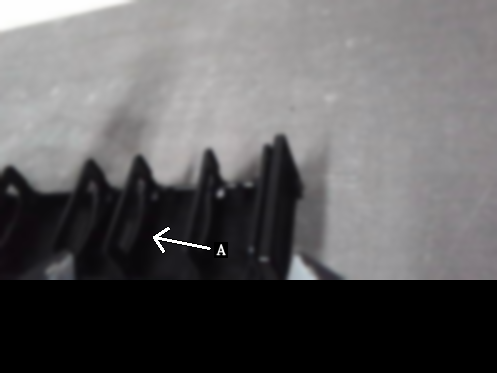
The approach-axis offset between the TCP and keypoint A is 28.9 centimetres.
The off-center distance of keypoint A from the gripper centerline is 2.6 centimetres left.
